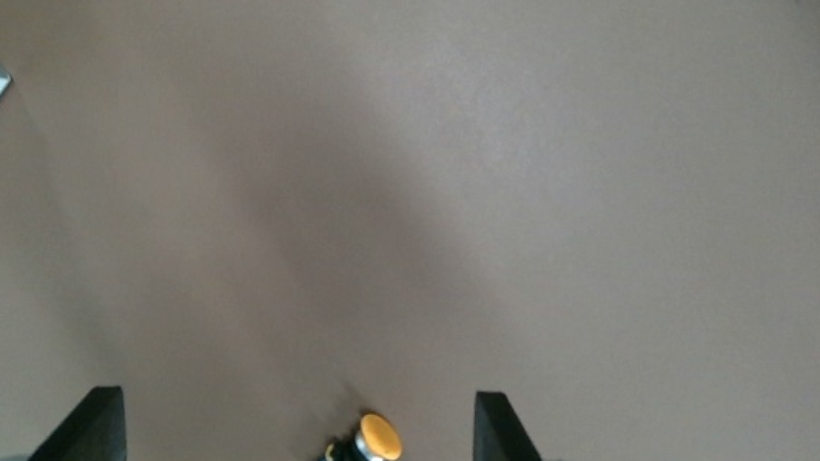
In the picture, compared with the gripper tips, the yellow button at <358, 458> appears lower.
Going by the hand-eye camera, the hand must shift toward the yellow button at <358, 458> down.
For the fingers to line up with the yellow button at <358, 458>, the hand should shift 0.024 m right.
